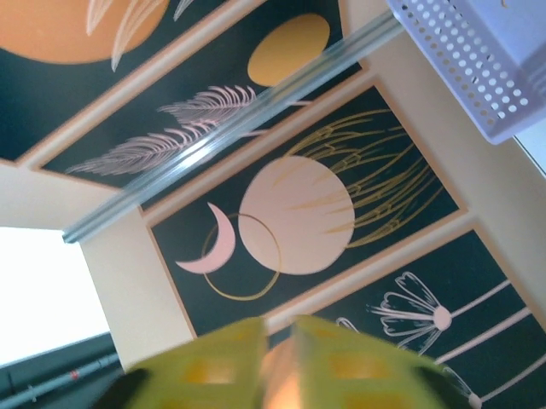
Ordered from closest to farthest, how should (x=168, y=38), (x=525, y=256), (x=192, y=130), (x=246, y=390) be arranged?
(x=246, y=390) < (x=168, y=38) < (x=525, y=256) < (x=192, y=130)

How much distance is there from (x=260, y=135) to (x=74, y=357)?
2.360m

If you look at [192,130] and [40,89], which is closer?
[40,89]

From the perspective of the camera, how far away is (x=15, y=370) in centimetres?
209.4

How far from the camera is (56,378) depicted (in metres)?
2.148

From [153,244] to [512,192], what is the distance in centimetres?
75.8

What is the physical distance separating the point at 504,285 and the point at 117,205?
33.13 inches

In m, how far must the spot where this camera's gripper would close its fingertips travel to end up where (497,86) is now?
0.502

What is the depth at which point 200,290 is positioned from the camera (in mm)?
767

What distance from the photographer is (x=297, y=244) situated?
2.353 ft

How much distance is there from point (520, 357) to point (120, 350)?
83.5 cm

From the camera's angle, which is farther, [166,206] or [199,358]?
[166,206]

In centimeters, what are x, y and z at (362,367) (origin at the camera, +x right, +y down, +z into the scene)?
(1.9, 3.4, 7.0)

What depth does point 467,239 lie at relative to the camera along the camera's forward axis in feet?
2.049

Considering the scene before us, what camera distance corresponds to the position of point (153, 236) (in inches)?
32.11

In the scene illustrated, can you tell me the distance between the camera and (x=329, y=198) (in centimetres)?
70.9

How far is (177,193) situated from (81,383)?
215.3cm

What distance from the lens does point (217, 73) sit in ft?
2.011

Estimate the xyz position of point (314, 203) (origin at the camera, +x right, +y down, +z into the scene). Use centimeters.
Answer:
(8.8, -1.0, 71.7)

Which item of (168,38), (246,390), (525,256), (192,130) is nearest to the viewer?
(246,390)

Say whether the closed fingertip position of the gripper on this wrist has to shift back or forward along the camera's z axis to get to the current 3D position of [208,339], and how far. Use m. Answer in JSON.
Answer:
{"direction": "back", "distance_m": 0.018}

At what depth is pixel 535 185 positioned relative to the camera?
0.570 meters

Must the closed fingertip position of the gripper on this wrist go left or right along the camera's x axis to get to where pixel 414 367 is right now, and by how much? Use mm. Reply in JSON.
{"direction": "right", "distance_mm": 24}

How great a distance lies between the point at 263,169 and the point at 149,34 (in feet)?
1.179

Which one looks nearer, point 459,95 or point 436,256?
point 459,95

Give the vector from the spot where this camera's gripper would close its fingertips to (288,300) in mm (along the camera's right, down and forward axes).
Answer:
(32, 160, 615)

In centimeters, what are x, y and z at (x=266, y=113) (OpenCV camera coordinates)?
(-1.4, -21.2, 75.6)
